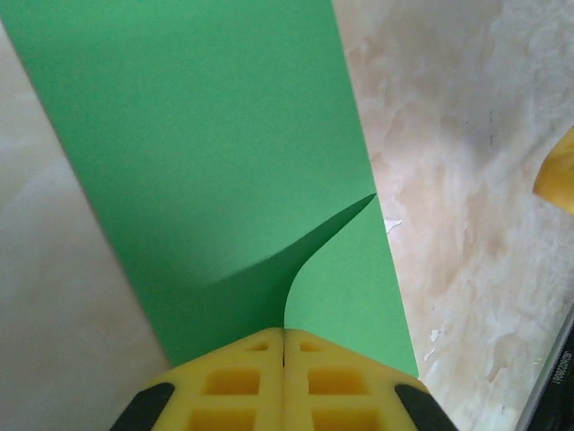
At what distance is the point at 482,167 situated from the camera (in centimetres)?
20.5

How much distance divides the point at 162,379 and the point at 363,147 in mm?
107

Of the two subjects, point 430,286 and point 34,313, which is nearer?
point 34,313

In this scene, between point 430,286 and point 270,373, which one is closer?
point 270,373

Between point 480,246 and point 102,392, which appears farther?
point 480,246

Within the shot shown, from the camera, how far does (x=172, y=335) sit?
9.3cm

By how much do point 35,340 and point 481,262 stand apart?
221mm

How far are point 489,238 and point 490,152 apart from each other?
53 mm

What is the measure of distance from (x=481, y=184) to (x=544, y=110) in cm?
12.6

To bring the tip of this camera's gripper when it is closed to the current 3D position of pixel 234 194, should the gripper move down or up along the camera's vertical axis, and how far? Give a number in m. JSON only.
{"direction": "up", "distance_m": 0.041}

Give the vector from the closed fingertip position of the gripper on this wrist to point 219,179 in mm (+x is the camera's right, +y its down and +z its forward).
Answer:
(-18, -45, 6)

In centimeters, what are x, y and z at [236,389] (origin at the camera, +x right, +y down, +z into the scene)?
(-0.9, 3.5, 7.3)

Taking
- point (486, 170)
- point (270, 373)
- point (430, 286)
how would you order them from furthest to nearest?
point (486, 170), point (430, 286), point (270, 373)

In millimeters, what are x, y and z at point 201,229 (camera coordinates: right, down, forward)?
(-22, 3, 97)

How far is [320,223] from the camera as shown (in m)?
0.13

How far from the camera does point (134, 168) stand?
0.279 ft

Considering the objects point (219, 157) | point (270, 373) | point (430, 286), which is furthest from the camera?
point (430, 286)

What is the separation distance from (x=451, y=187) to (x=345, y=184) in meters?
0.08

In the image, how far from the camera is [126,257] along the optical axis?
8.5 centimetres

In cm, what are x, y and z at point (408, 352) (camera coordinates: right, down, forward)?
(6.0, 6.3, 16.5)

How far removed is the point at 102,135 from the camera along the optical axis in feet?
0.26

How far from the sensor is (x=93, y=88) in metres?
0.08

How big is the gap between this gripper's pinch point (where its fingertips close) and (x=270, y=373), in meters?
0.03

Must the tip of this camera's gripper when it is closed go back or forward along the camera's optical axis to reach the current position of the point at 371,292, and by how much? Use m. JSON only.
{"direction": "forward", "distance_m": 0.051}

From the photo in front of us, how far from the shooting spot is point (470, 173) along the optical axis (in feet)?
0.64

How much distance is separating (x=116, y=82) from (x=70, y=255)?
0.04 m

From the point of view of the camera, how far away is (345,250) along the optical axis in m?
0.13
